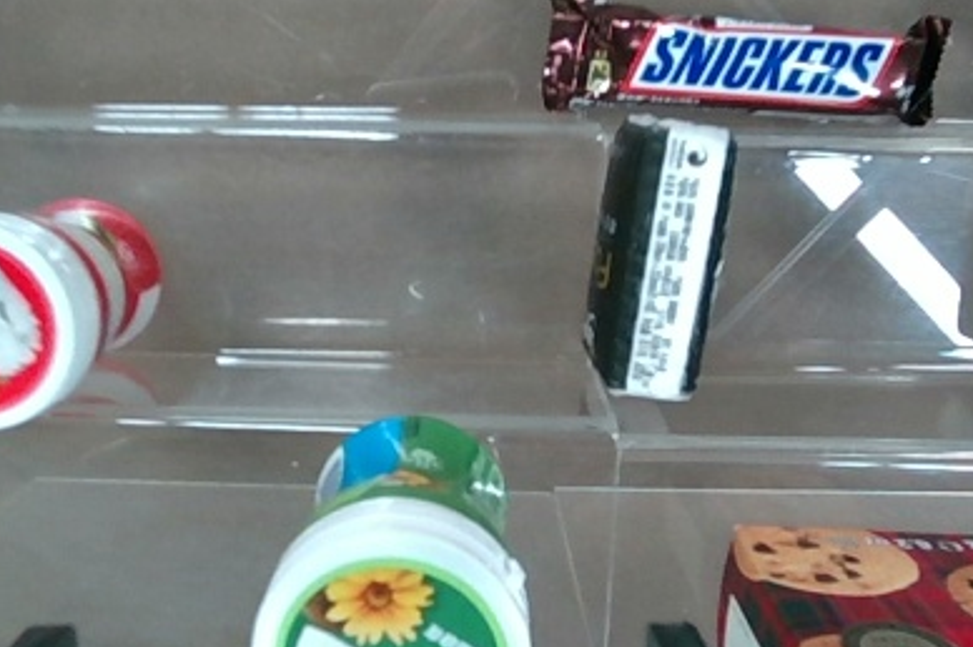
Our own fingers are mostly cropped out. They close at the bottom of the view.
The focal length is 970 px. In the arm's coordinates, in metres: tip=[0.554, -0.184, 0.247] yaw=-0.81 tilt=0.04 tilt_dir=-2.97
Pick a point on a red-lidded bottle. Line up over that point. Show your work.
Red-lidded bottle: pixel (1, 314)
Going straight down, the gripper lands at: (380, 560)
Error right in the picture ~ -0.097 m
Error up in the picture ~ 0.039 m
Picture right, in the arm's axes = (cos(yaw), sin(yaw)) = (cos(-0.81), sin(-0.81)) = (0.689, -0.724)
Picture up, in the arm's axes = (-sin(yaw), cos(yaw)) = (0.724, 0.689)
Move = error right * picture right + error up * picture up = -0.097 * (0.689, -0.724) + 0.039 * (0.724, 0.689) = (-0.039, 0.097) m
Target = tip + move = (0.554, -0.184) + (-0.039, 0.097) = (0.515, -0.087) m
Length of the move = sqrt((-0.039)**2 + 0.097**2) = 0.105 m
Lined up to begin with (within 0.02 m)? 0.105 >= 0.02, so no
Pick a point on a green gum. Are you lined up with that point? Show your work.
Green gum: pixel (392, 635)
Going straight down, the gripper lands at: (380, 560)
Error right in the picture ~ 0.002 m
Error up in the picture ~ -0.015 m
Picture right, in the arm's axes = (cos(yaw), sin(yaw)) = (cos(-0.81), sin(-0.81)) = (0.689, -0.724)
Picture up, in the arm's axes = (-sin(yaw), cos(yaw)) = (0.724, 0.689)
Move = error right * picture right + error up * picture up = 0.002 * (0.689, -0.724) + (-0.015) * (0.724, 0.689) = (-0.009, -0.012) m
Target = tip + move = (0.554, -0.184) + (-0.009, -0.012) = (0.545, -0.196) m
Length of the move = sqrt((-0.009)**2 + (-0.012)**2) = 0.015 m
Lined up (within 0.02 m)? 0.015 < 0.02, so yes
